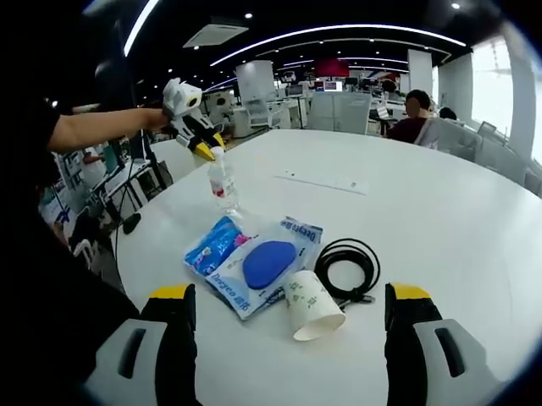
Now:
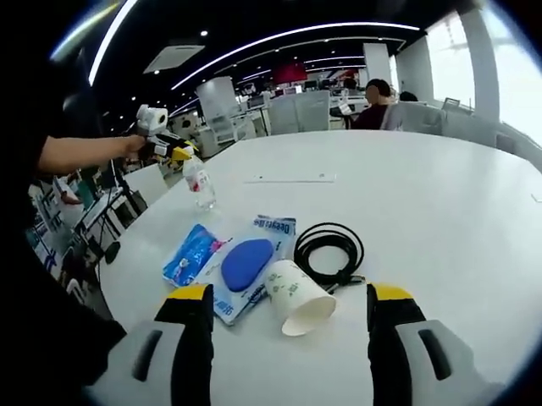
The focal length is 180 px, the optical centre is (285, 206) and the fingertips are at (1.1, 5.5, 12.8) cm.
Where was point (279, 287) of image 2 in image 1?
[299, 297]
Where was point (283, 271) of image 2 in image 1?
[304, 282]
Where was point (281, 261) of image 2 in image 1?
[304, 271]
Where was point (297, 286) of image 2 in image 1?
[316, 300]
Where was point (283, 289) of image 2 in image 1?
[302, 300]
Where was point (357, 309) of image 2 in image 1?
[364, 326]
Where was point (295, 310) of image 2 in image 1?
[311, 322]
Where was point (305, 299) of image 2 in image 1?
[321, 313]
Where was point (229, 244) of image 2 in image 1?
[254, 240]
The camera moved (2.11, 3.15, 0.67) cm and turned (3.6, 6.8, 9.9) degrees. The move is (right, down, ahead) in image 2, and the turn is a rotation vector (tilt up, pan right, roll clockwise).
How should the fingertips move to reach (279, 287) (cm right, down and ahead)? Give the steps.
Match in image 1: (299, 297)
Lens distortion: too large to triangulate
Depth ≈ 19.5 cm
Right of the camera ≈ -0.6 cm
Down from the camera ≈ 9.4 cm
From the fingertips = (right, down, depth) - fingertips = (-0.6, 9.4, 19.5) - (1.1, 5.5, 12.8) = (-1.7, 3.9, 6.7) cm
Between the fingers? no
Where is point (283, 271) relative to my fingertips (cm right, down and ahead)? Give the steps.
Match in image 1: (304, 282)
Lens distortion: too large to triangulate
Depth ≈ 21.6 cm
Right of the camera ≈ -0.2 cm
Down from the camera ≈ 8.1 cm
From the fingertips = (right, down, depth) - fingertips = (-0.2, 8.1, 21.6) - (1.1, 5.5, 12.8) = (-1.3, 2.6, 8.8) cm
Between the fingers? no
